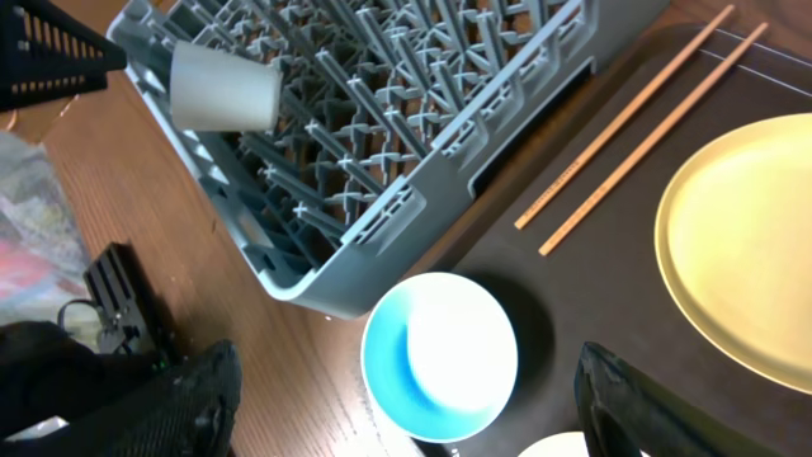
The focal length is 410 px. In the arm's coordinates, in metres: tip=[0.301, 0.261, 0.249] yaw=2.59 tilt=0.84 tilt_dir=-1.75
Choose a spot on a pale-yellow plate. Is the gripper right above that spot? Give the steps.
Pale-yellow plate: pixel (733, 213)
Where the gripper would land: (518, 373)
Gap right in the picture ≈ 0.155 m
Gap up in the picture ≈ 0.108 m
Picture right, in the arm's axes = (cos(yaw), sin(yaw)) = (cos(2.59), sin(2.59)) = (-0.852, 0.524)
Picture up, in the arm's axes = (-sin(yaw), cos(yaw)) = (-0.524, -0.852)
Move = gap right × picture right + gap up × picture up = 0.155 × (-0.852, 0.524) + 0.108 × (-0.524, -0.852) = (-0.189, -0.011) m
New position = tip + move = (0.301, 0.261) + (-0.189, -0.011) = (0.112, 0.250) m
Distance to move = √((-0.189)² + (-0.011)²) = 0.189 m
Lined up (within 0.02 m)? 0.189 ≥ 0.02, so no
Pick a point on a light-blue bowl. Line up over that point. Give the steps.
Light-blue bowl: pixel (435, 423)
Where the gripper would land: (518, 373)
Gap right in the picture ≈ -0.065 m
Gap up in the picture ≈ -0.035 m
Picture right, in the arm's axes = (cos(yaw), sin(yaw)) = (cos(2.59), sin(2.59)) = (-0.852, 0.524)
Picture up, in the arm's axes = (-sin(yaw), cos(yaw)) = (-0.524, -0.852)
Move = gap right × picture right + gap up × picture up = -0.065 × (-0.852, 0.524) + (-0.035) × (-0.524, -0.852) = (0.074, -0.004) m
New position = tip + move = (0.301, 0.261) + (0.074, -0.004) = (0.375, 0.257) m
Distance to move = √(0.074² + (-0.004)²) = 0.074 m
Lined up before moving (within 0.02 m)? 0.074 ≥ 0.02, so no
